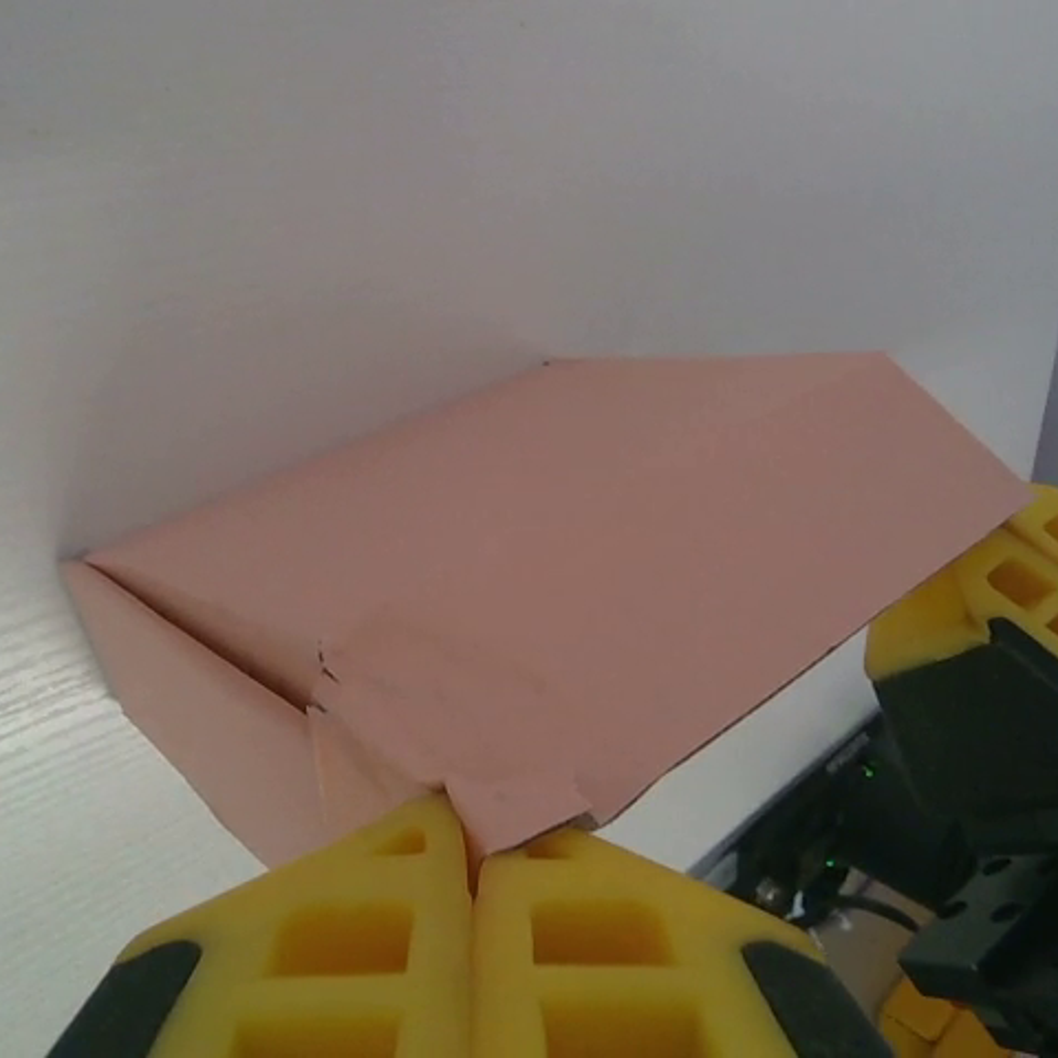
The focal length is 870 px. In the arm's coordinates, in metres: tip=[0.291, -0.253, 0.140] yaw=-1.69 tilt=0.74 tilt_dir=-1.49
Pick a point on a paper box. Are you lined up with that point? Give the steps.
Paper box: pixel (503, 605)
Spot straight below the gripper: (280, 721)
Gap right in the picture ≈ 0.025 m
Gap up in the picture ≈ 0.015 m
Picture right, in the arm's axes = (cos(yaw), sin(yaw)) = (cos(-1.69), sin(-1.69)) = (-0.119, -0.993)
Picture up, in the arm's axes = (-sin(yaw), cos(yaw)) = (0.993, -0.119)
Move = gap right * picture right + gap up * picture up = 0.025 * (-0.119, -0.993) + 0.015 * (0.993, -0.119) = (0.012, -0.027) m
Goal = tip + move = (0.291, -0.253) + (0.012, -0.027) = (0.303, -0.280) m
Length of the move = sqrt(0.012^2 + (-0.027)^2) = 0.030 m
Lined up (within 0.02 m)? 0.030 >= 0.02, so no
